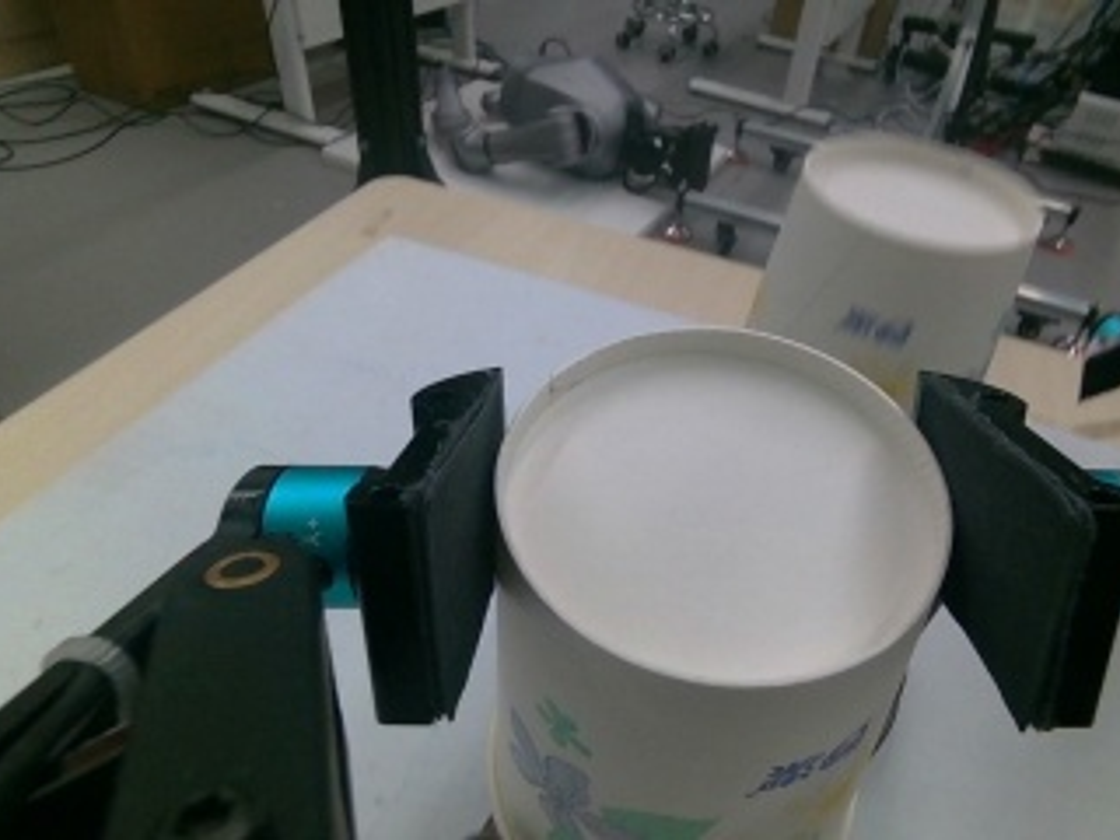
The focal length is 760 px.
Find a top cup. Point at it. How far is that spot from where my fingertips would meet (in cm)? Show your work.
Where the fingertips would meet: pixel (705, 470), depth ~ 11.4 cm
Top cup: pixel (722, 509), depth ~ 8.4 cm
Ahead = object depth - fingertip depth = 8.4 - 11.4 = -3.0 cm
Right of the fingertips ~ -0.1 cm
Down from the fingertips ~ 0.2 cm
Total distance = sqrt(ahead**2 + right**2 + down**2) = sqrt((-3.0)**2 + (-0.1)**2 + 0.2**2) = 3.0 cm
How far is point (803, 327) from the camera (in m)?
0.172
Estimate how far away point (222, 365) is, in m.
0.387
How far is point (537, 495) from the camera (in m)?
0.084
